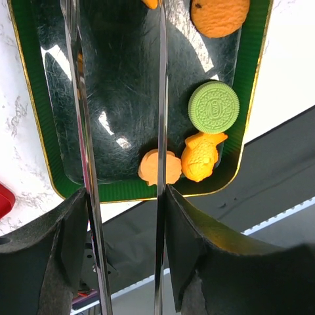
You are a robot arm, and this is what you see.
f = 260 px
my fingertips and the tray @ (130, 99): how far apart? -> 4.2 inches
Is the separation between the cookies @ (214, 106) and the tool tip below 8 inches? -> yes
